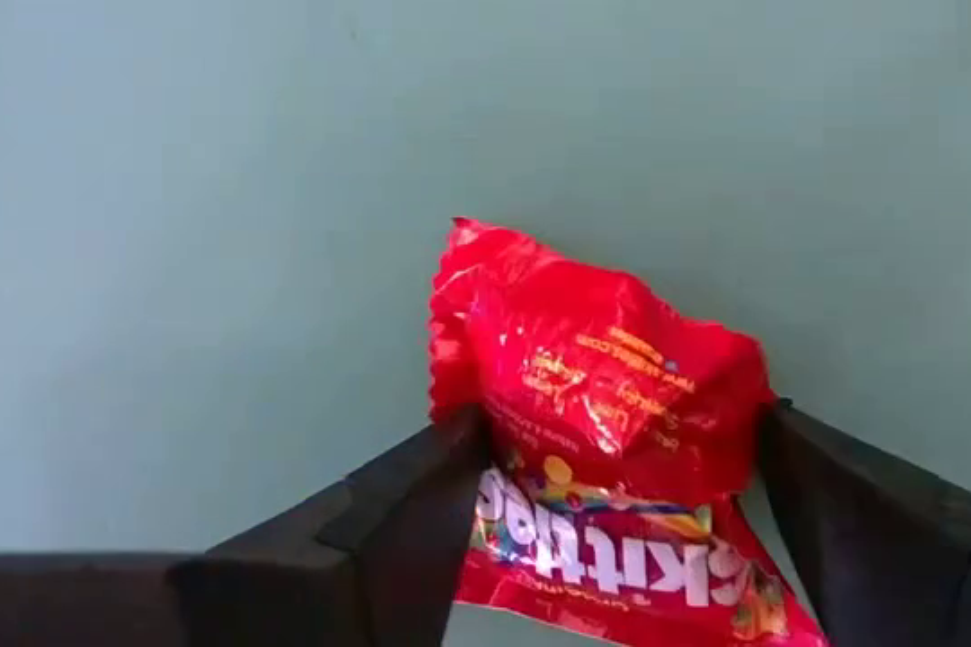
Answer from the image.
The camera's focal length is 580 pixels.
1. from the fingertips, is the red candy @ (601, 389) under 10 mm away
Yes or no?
no
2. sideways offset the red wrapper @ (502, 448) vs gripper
2.1 cm left
